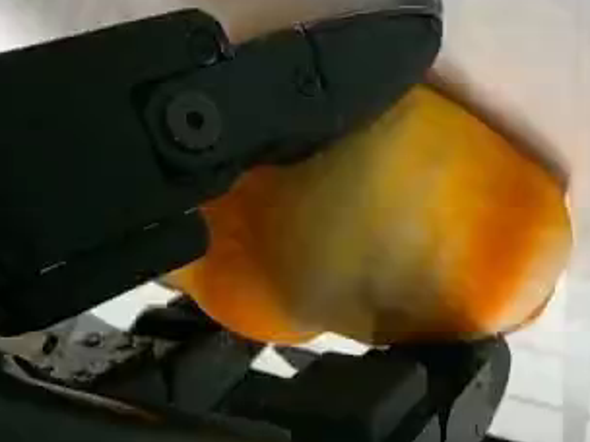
In the actual world, the point at x=468, y=115 is how far from the point at x=511, y=24, in millimetres? No need to be exact.
20 mm
In the actual world, the point at x=317, y=2 is how far from the point at x=575, y=225, in millimetres? No need to be exact.
84 mm
In the actual world, the point at x=544, y=239 is how far from the point at x=57, y=14, in millimetres? No need to be exact.
120 mm
What's the distance from my viewpoint to the point at x=495, y=130, in millimetres? No need to be exact.
153 mm
